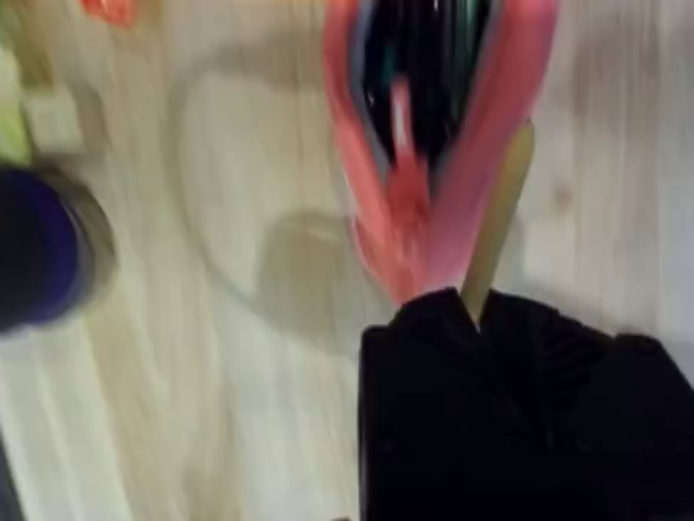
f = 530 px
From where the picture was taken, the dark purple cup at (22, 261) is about 27.1 centimeters away.
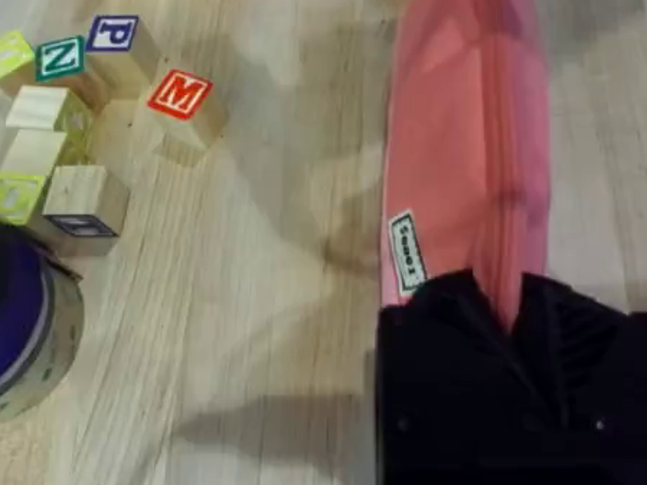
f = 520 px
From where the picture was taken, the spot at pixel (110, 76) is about 34.3 centimeters away.
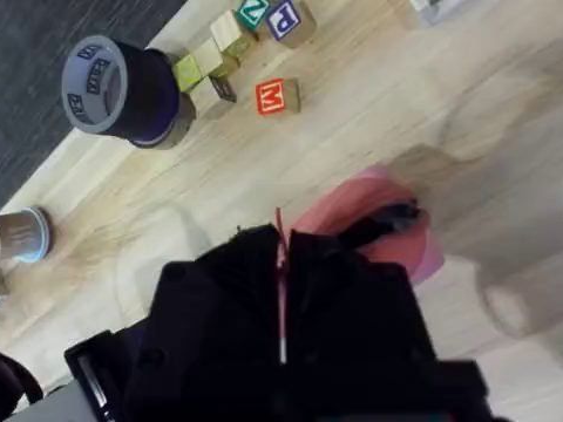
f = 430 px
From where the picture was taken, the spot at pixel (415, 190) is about 37.3 centimeters away.
